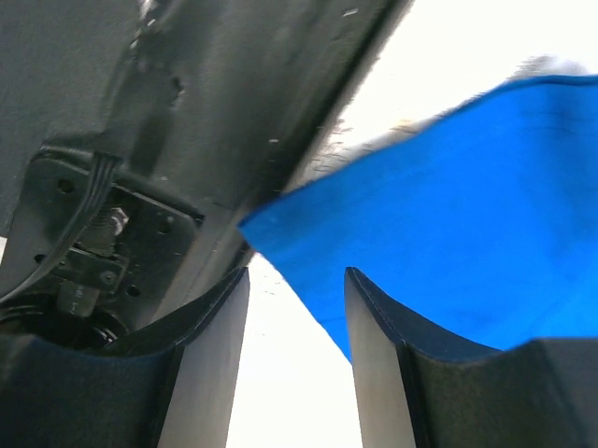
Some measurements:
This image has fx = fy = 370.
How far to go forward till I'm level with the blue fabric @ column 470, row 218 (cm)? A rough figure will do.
About 3cm.

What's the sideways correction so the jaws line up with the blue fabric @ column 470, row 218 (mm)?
82mm right.

